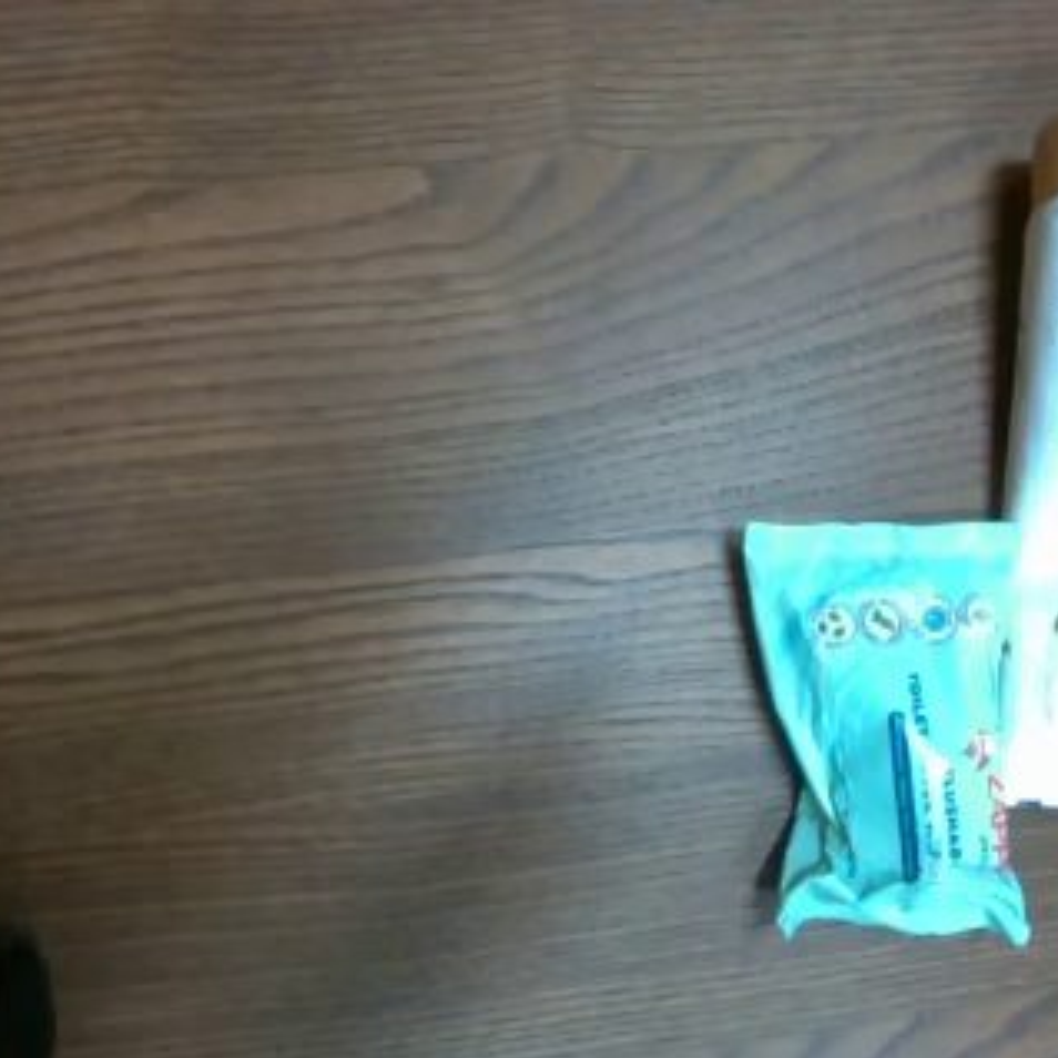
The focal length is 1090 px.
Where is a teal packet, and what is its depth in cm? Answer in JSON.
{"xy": [880, 597], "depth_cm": 32.6}
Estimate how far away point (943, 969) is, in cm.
34.7
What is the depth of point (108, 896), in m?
0.319
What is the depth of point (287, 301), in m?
0.330
